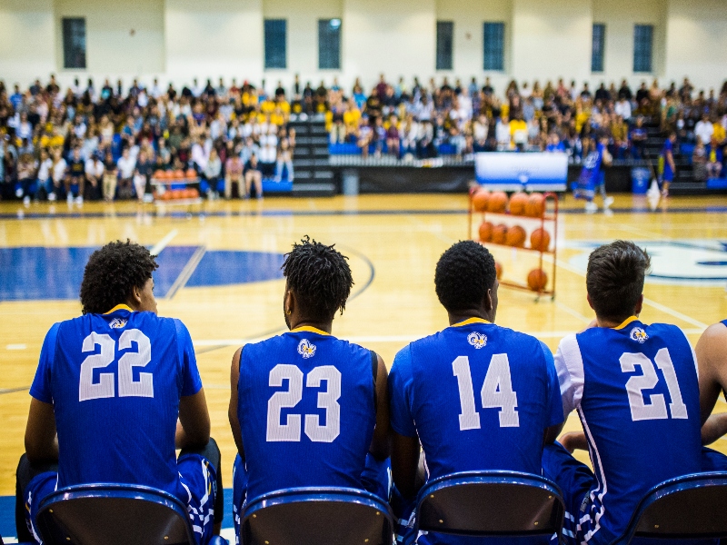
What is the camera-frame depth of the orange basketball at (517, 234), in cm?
853.1
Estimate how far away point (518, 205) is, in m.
8.477
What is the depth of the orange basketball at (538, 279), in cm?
843.0
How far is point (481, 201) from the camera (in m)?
8.930
